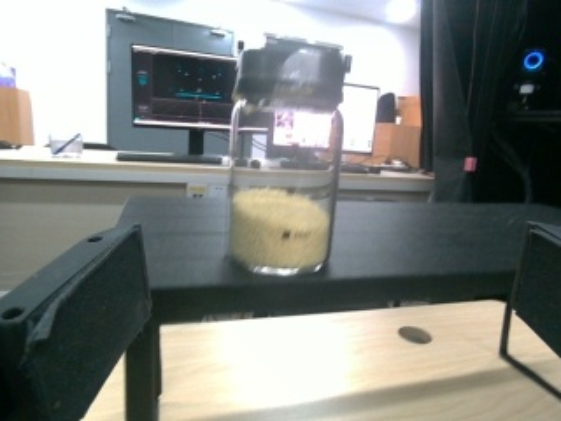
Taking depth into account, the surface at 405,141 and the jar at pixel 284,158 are 4.18m apart.
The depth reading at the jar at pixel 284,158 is 0.18m.
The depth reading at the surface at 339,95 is 0.18m.
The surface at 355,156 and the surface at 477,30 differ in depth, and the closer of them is the surface at 477,30.
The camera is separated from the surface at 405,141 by 4.07m.
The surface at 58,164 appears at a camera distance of 1.37m.
